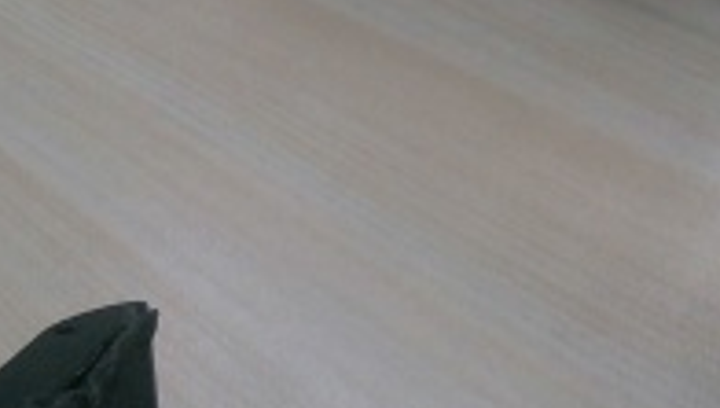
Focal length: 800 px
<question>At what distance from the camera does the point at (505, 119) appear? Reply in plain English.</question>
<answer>The point at (505, 119) sits about 17.2 cm away.</answer>
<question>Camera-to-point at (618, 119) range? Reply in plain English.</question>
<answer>That's 17.0 cm.</answer>
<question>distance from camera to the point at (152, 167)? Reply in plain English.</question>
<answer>About 17.0 cm from the camera.</answer>
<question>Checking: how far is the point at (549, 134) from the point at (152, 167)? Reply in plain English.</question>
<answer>Best guess: 8.3 cm.</answer>
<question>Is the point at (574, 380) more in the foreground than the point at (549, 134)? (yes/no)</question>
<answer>Yes</answer>
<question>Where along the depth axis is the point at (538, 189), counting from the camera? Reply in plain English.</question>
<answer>Estimated at 15.8 cm.</answer>
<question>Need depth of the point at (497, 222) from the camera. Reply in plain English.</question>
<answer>Approximately 15.3 cm.</answer>
